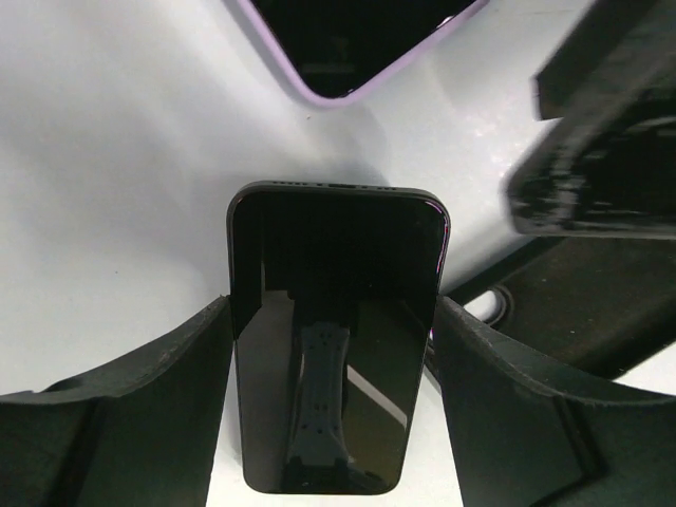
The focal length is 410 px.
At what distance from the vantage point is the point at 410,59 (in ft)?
0.44

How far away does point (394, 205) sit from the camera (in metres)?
0.12

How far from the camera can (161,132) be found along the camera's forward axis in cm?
14.3

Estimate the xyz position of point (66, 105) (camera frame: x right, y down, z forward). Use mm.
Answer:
(-92, -49, 139)

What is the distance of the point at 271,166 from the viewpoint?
0.15 metres

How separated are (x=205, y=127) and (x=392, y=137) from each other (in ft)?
0.22

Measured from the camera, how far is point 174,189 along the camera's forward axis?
0.15m

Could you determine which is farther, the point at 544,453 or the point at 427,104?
the point at 427,104

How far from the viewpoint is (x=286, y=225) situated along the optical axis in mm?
125

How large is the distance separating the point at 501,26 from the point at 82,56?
14.0 cm

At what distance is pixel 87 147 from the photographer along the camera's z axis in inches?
5.64

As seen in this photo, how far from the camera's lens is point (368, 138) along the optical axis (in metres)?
0.15

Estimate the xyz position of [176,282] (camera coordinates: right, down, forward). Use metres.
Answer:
(-0.064, 0.012, 0.162)

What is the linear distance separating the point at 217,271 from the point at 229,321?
0.109ft

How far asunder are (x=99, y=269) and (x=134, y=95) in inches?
2.64

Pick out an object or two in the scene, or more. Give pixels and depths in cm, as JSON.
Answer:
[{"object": "phone", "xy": [334, 349], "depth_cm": 14.3}]

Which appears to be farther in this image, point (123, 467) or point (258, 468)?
point (258, 468)
